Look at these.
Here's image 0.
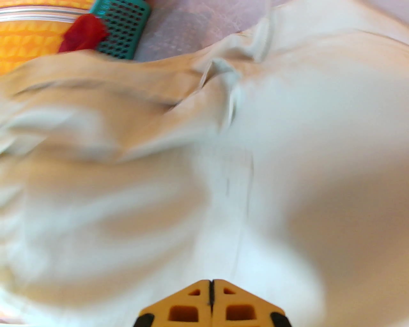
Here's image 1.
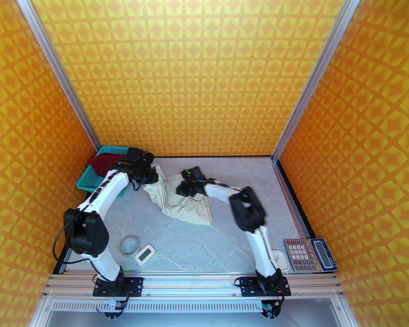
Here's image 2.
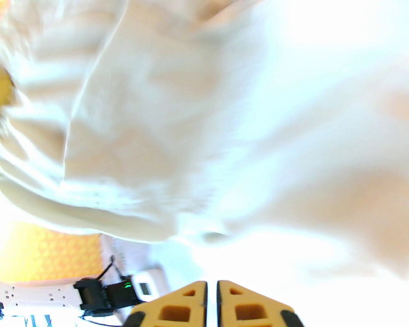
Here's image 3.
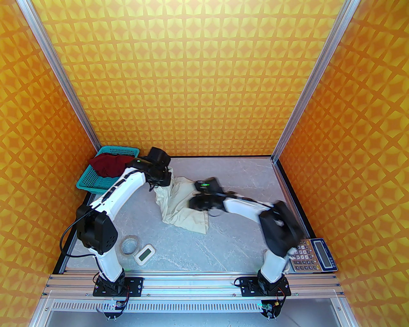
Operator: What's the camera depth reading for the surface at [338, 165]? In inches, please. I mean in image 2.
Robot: 4.7 inches.
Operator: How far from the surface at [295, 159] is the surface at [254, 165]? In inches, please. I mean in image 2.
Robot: 1.4 inches.
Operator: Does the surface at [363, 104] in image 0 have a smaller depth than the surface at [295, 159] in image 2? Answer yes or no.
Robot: Yes.
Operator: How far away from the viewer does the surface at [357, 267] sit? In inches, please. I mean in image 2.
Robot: 4.0 inches.
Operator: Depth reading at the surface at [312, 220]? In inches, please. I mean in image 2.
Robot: 5.2 inches.
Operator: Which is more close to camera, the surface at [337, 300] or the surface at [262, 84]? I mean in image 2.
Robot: The surface at [337, 300].
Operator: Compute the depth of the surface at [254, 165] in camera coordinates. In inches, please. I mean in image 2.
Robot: 6.6 inches.
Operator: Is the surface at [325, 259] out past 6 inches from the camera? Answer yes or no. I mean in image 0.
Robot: No.
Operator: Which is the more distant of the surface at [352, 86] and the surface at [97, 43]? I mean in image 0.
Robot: The surface at [97, 43].
